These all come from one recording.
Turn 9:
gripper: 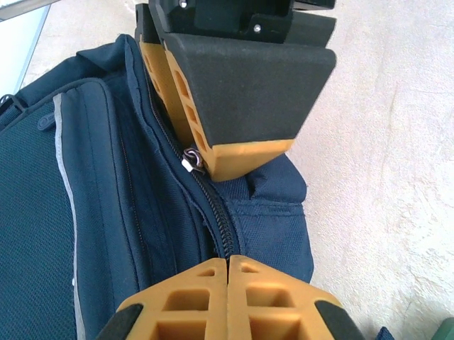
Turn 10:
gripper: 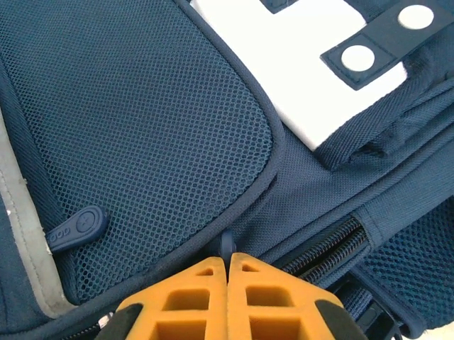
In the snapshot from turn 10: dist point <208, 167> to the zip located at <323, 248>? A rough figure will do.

5 cm

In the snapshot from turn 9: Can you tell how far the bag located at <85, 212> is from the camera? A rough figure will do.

16 cm

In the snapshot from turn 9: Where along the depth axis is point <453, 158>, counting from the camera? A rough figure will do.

18 cm

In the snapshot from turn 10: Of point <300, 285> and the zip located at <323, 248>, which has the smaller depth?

point <300, 285>

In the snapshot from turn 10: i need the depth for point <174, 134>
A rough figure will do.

12 cm

